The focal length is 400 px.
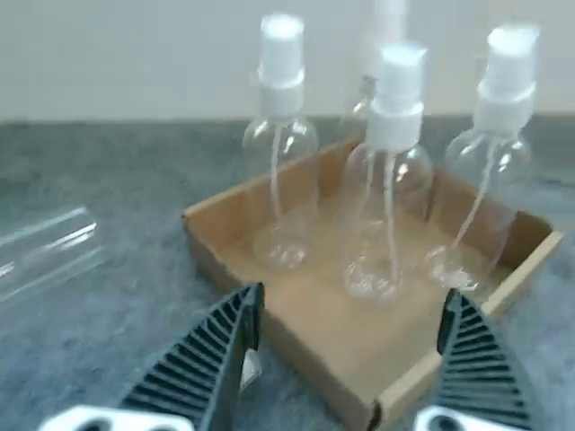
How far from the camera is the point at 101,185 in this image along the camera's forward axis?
1.087 ft

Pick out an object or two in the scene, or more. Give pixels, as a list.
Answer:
- cardboard box (211, 238)

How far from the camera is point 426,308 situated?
9.18 inches

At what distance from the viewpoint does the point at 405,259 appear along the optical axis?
0.262m

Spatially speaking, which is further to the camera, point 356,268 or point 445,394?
point 356,268

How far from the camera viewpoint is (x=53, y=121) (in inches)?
16.42

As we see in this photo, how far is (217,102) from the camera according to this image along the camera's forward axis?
1.356ft

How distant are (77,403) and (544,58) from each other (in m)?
0.466

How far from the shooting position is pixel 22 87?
392mm

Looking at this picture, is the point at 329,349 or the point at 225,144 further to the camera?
the point at 225,144

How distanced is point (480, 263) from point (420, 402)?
9.5 centimetres

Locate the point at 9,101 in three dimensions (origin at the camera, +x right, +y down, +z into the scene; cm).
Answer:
(-28.6, -11.3, 40.1)

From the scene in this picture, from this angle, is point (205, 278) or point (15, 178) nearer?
point (205, 278)

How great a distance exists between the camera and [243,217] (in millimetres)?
267

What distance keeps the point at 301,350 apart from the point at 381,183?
0.085m

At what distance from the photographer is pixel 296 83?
18.5cm

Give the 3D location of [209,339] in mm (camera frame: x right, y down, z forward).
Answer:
(-21, 30, 97)
